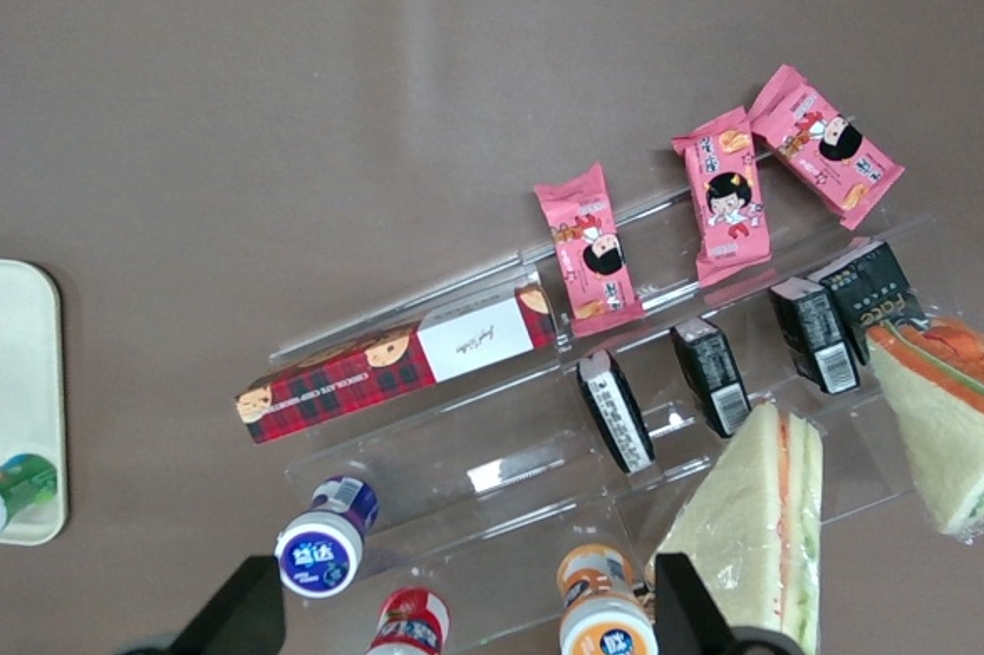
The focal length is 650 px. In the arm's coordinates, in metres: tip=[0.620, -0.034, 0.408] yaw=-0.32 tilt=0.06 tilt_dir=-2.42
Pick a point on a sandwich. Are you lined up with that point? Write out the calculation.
Sandwich: at (964, 397)
Going straight down, the gripper lands at: (516, 337)
Error right in the image ≈ 0.244 m
Error up in the image ≈ -0.018 m
Image right, in the arm's axes = (cos(yaw), sin(yaw)) = (cos(-0.32), sin(-0.32)) = (0.949, -0.315)
Image up, in the arm's axes = (-sin(yaw), cos(yaw)) = (0.315, 0.949)
Move = error right × image right + error up × image up = 0.244 × (0.949, -0.315) + (-0.018) × (0.315, 0.949) = (0.226, -0.094) m
New position = tip + move = (0.620, -0.034) + (0.226, -0.094) = (0.846, -0.128) m
Length of the move = √(0.226² + (-0.094)²) = 0.245 m
Lined up (within 0.02 m)? 0.245 ≥ 0.02, so no
